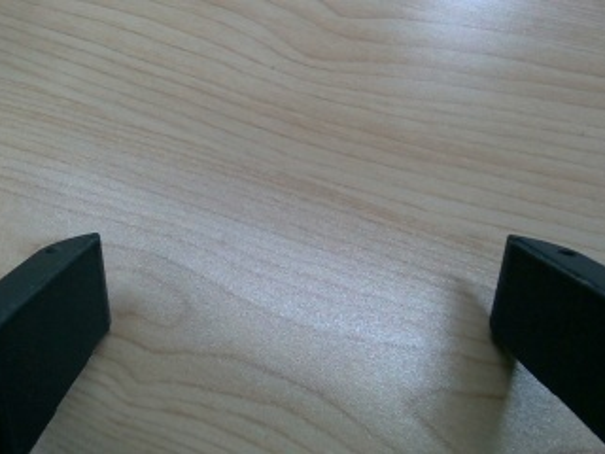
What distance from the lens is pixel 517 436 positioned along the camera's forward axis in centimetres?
9.4

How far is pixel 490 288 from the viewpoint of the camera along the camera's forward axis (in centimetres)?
10.9

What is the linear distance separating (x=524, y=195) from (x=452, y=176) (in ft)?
0.07

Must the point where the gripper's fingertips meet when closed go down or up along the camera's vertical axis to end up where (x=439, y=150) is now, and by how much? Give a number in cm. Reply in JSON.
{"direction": "up", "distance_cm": 2.9}

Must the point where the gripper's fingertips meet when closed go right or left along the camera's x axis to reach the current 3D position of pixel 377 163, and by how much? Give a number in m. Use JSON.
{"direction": "right", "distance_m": 0.024}

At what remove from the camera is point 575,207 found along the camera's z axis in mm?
122

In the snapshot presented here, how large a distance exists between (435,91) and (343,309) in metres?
0.08

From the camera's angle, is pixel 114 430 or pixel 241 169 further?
pixel 241 169

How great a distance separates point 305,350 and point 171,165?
0.06 metres

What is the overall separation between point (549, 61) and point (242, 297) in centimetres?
13.2

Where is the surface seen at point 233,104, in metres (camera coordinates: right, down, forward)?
(-0.022, -0.039, 0.129)

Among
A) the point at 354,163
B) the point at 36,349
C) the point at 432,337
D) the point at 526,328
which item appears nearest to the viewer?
the point at 36,349

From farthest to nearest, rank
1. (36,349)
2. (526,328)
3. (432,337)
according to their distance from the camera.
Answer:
(432,337), (526,328), (36,349)

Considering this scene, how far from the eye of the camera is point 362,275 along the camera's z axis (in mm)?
107

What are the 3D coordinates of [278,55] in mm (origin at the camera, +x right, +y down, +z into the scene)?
(-8, -59, 140)

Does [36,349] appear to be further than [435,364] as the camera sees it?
No

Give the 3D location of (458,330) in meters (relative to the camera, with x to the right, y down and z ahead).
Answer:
(0.037, 0.025, 0.103)

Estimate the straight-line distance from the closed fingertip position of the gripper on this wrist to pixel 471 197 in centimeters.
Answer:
5.2

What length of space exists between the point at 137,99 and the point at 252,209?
0.181 feet

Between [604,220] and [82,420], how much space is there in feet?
0.47

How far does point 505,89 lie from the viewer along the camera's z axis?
140 mm

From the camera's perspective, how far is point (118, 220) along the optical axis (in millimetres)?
108

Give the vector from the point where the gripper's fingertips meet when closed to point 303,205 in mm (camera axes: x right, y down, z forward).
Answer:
(2, -12, 2)

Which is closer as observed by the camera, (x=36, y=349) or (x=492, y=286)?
(x=36, y=349)

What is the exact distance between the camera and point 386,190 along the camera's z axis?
11.9 centimetres

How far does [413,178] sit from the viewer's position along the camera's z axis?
0.12 metres

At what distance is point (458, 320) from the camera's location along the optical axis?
0.342 ft
